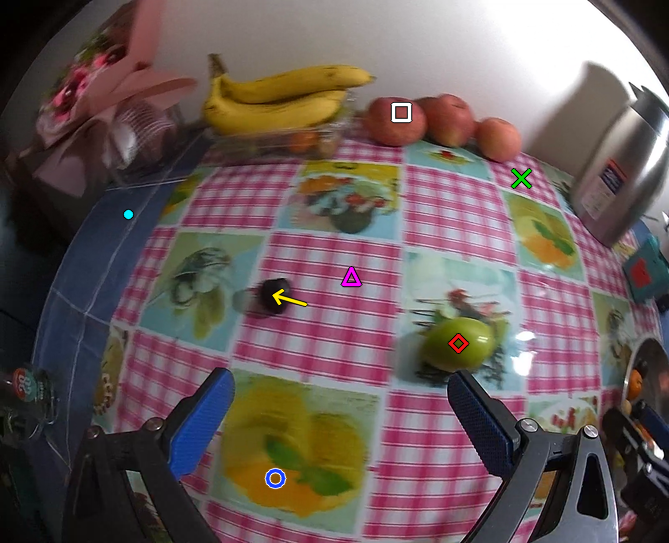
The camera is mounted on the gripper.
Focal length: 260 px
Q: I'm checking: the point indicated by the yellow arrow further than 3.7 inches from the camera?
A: yes
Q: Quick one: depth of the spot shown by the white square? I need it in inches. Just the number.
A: 9.7
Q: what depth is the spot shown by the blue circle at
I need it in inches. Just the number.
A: 5.8
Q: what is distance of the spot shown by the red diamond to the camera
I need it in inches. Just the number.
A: 6.1
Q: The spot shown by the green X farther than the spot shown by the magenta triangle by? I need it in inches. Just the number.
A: 2.3
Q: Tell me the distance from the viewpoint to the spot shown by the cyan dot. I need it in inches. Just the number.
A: 10.8
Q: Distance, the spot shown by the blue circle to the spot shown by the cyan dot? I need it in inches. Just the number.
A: 15.4
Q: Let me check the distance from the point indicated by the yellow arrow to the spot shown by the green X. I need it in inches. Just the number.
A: 14.3
